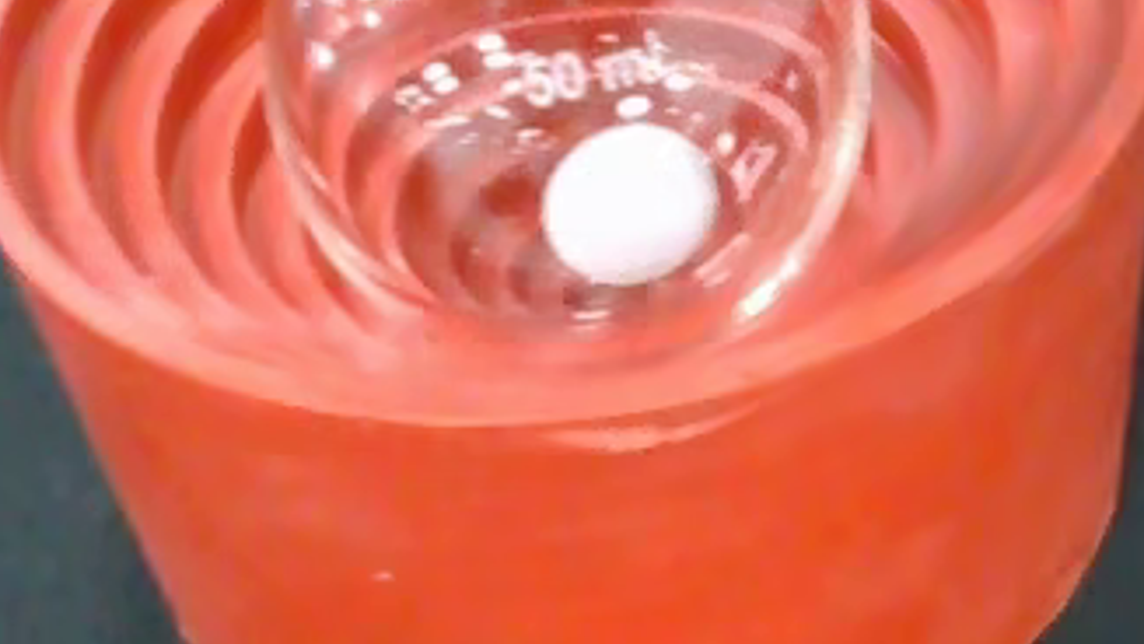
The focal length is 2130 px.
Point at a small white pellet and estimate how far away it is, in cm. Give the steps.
Position in the image: (631, 201)
Edges: (544, 204), (715, 204)
Size in pixels = 715 − 544 = 171 px
Real size ≈ 1.3 cm
Depth = focal length × real size / size in pixels = 2130 × 1.3 / 171 = 16.2 cm
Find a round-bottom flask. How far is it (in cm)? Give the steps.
Position in the image: (575, 61)
Edges: (271, 47), (869, 47)
Size in pixels = 869 − 271 = 598 px
Real size ≈ 4.6 cm
Depth = focal length × real size / size in pixels = 2130 × 4.6 / 598 = 16.4 cm
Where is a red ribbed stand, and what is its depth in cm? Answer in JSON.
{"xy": [582, 481], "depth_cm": 14.5}
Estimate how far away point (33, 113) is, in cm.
16.9
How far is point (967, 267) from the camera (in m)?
0.15
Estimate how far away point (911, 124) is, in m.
0.18
